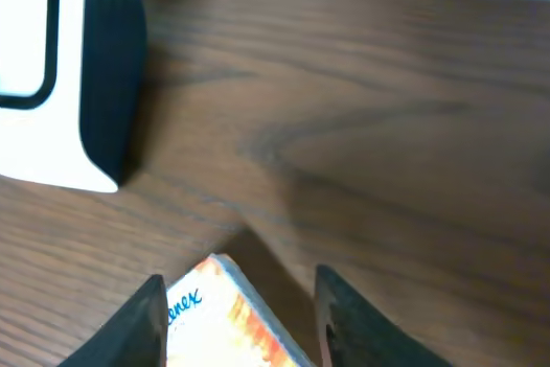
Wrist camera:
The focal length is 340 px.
Operator: How big is the gap between the gripper tips and the packet at (226, 325), in mm?
Robot: 48
Operator: sideways offset the scanner at (16, 85) vs gripper
(in mm) Positive means left.
Robot: 88
Operator: If the hand keeps moving straight where it points, how far until the fingertips are level with the scanner at (16, 85), in mm?
Robot: 67
